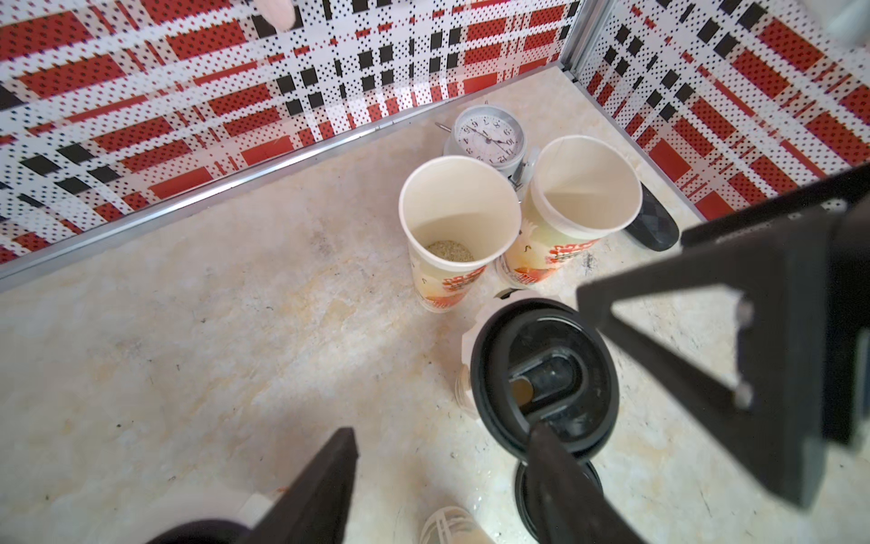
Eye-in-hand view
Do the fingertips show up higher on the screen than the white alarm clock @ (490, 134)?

no

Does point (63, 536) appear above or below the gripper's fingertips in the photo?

below

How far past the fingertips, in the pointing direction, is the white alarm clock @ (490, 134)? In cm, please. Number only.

39

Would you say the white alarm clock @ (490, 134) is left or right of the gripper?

right

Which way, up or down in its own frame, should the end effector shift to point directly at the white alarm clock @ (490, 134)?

up

